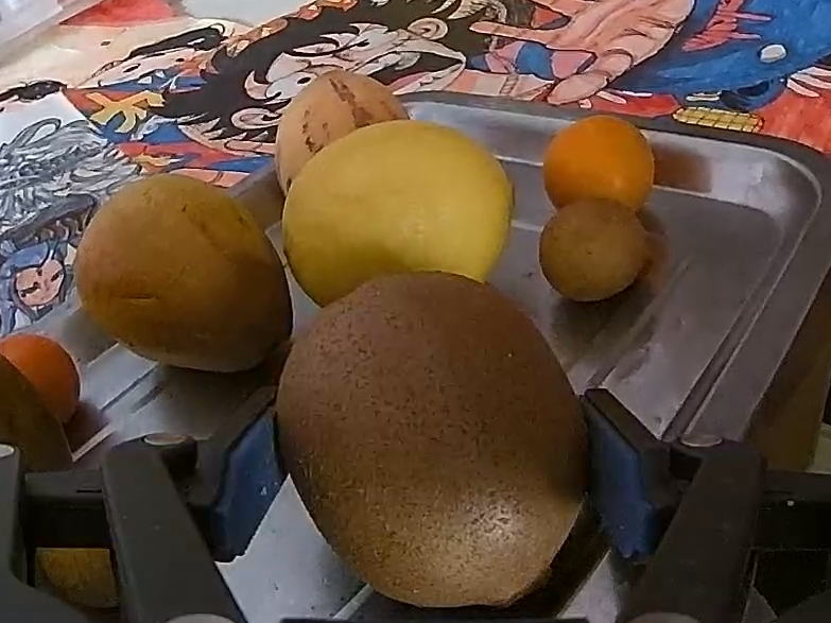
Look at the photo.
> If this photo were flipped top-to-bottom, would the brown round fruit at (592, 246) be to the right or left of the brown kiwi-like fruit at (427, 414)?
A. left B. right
B. right
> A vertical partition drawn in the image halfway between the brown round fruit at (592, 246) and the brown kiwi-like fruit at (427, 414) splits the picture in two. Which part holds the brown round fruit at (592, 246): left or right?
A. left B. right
B. right
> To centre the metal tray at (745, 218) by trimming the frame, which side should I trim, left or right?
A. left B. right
A. left
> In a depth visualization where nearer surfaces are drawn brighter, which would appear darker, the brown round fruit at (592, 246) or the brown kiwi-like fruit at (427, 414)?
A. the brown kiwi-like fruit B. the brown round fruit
B. the brown round fruit
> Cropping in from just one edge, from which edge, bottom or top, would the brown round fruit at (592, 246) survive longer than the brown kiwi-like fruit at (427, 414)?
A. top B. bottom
B. bottom
